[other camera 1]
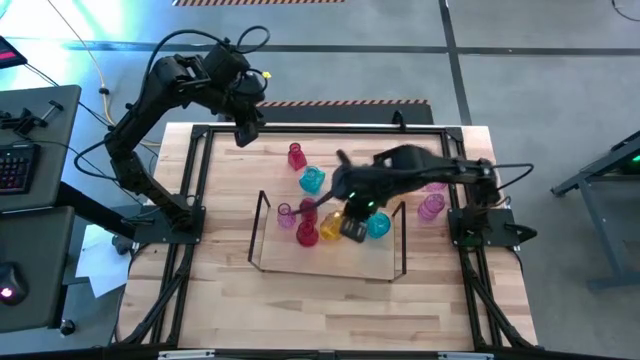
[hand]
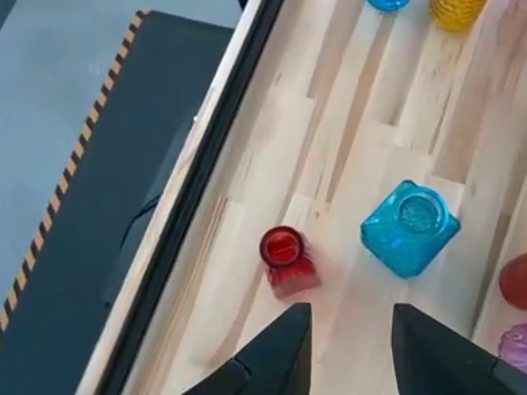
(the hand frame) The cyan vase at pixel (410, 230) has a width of 8.1 cm.
